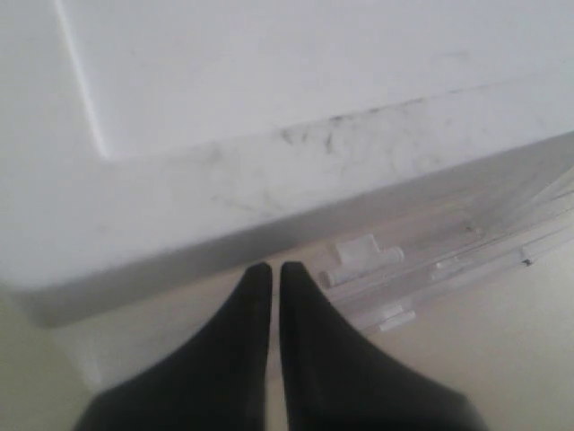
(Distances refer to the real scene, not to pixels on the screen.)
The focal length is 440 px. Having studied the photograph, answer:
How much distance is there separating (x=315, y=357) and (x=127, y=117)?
49 mm

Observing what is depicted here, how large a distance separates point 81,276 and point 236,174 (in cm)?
2.5

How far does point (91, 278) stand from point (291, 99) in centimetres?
4.6

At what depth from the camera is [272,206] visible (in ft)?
0.217

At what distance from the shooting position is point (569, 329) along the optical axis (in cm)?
31.4

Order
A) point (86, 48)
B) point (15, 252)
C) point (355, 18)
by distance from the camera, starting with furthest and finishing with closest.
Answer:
point (355, 18)
point (86, 48)
point (15, 252)

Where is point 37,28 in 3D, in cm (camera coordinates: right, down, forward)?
(-4.2, -2.9, 7.6)

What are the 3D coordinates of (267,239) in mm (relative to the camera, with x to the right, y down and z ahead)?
(-3, 7, 71)

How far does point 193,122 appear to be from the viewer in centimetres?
7.4

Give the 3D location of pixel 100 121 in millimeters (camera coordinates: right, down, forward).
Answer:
(-29, -12, 70)

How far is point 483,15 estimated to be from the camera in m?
0.110

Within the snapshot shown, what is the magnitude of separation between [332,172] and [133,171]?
0.031 m

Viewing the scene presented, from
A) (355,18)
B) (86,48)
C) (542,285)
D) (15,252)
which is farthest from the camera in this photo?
(542,285)

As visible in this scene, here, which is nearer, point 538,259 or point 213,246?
point 213,246

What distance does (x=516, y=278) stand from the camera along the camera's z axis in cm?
32.6

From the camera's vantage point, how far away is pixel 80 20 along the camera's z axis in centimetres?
8.1

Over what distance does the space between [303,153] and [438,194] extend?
0.033m

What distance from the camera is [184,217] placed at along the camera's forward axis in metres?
0.062

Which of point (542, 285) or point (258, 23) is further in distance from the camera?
point (542, 285)

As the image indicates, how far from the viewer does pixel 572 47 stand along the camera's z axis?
11.2 cm

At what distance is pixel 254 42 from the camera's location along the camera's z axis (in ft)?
0.289

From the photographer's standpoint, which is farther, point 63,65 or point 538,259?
point 538,259

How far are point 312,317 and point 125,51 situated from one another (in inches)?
2.36
